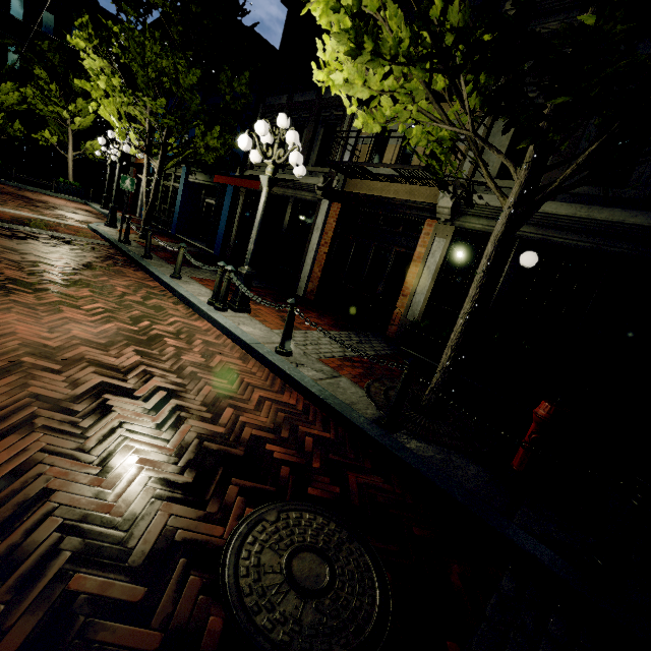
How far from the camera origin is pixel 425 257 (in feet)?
25.9

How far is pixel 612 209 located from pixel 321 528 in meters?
6.80

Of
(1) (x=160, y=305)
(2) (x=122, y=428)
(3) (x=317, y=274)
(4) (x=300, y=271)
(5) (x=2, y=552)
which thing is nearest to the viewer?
(5) (x=2, y=552)

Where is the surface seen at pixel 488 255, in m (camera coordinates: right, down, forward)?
(1.99, -0.85, 3.97)

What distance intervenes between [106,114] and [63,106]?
42.5 feet

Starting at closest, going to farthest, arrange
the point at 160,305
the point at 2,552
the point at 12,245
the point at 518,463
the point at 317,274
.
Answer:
the point at 2,552 < the point at 518,463 < the point at 160,305 < the point at 12,245 < the point at 317,274

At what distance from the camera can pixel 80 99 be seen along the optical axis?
18.8m

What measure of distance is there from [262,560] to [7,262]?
6.90 metres

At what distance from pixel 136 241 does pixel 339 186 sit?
736 centimetres

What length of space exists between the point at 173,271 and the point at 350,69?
6.44 m

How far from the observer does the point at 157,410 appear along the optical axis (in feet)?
9.91

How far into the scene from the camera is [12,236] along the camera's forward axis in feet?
24.9

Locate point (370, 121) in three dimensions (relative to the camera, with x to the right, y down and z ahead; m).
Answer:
(0.64, -2.87, 4.59)

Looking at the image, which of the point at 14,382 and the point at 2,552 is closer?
the point at 2,552

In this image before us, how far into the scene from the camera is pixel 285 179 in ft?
36.6

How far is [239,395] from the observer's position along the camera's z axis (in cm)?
372

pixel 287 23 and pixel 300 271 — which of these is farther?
pixel 287 23

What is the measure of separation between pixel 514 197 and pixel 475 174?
4247 mm

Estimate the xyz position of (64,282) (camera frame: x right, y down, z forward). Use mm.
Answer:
(-4506, -747, 5621)

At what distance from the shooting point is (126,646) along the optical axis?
1.41m

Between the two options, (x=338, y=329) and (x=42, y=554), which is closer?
(x=42, y=554)

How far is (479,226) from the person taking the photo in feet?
23.1

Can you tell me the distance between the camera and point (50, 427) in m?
2.45
